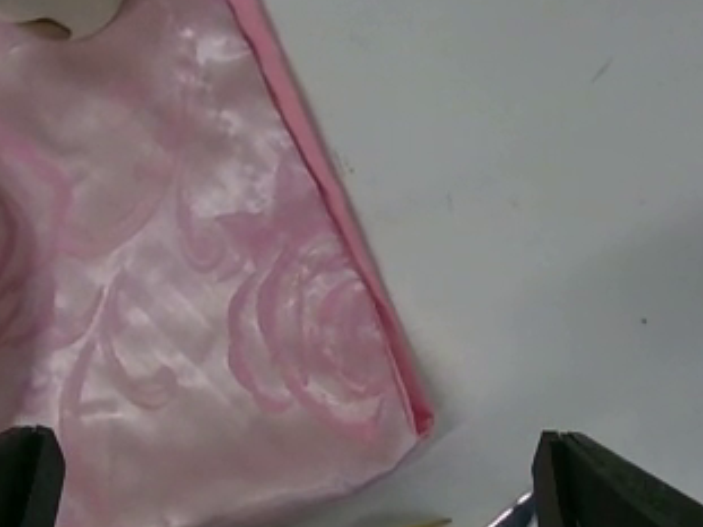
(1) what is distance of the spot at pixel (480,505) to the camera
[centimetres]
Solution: ~39.9 cm.
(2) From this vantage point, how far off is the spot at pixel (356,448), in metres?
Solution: ~0.403 m.
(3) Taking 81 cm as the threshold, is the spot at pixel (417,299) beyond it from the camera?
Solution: No.
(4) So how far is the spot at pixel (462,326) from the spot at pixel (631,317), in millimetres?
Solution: ~74 mm.
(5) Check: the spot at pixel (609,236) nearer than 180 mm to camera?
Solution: No.
